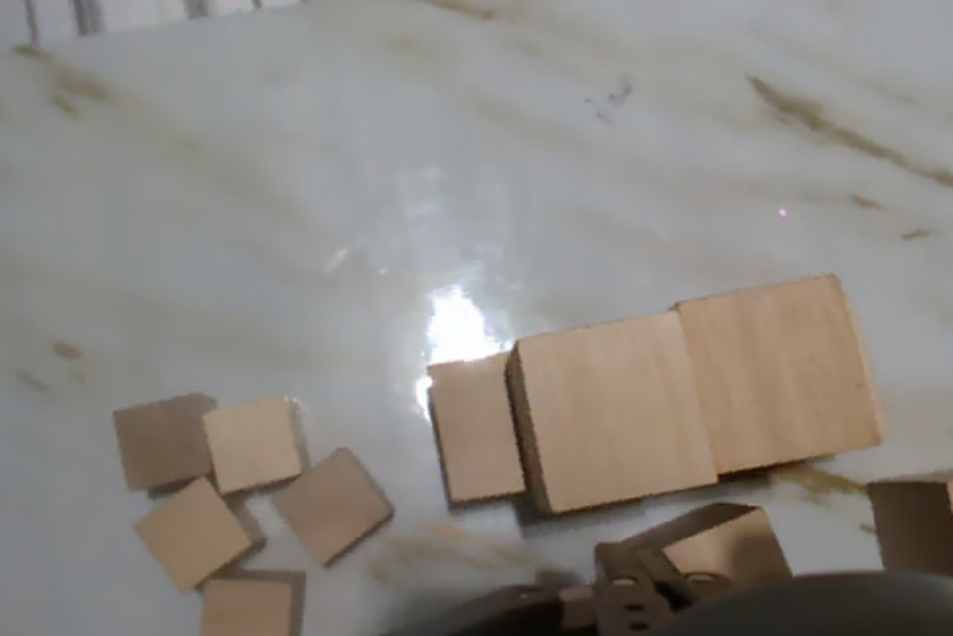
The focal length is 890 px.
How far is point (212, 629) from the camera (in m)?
0.305
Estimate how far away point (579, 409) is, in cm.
25.2
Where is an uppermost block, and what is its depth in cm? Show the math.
Pixel: (790, 401)
Opposite edges: (761, 289), (803, 457)
Size in pixels = sqrt((803 - 761)^2 + (457 - 289)^2) = 173 px
Physical size: about 4.9 cm
Distance = focal length * physical size / size in pixels = 890 * 4.9 / 173 = 25.2 cm
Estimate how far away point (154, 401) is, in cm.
34.2
